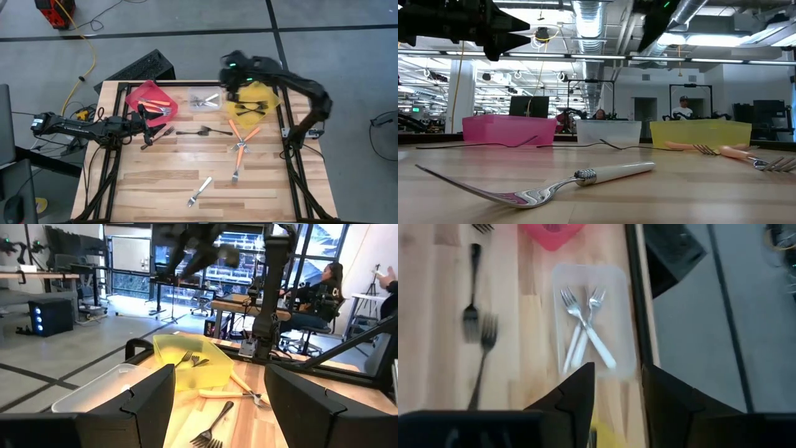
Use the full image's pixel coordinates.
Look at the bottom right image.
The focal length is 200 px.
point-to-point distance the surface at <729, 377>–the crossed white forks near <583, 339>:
1.591 meters
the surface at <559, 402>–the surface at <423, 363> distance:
0.344 meters
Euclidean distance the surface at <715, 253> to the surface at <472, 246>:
1.946 meters
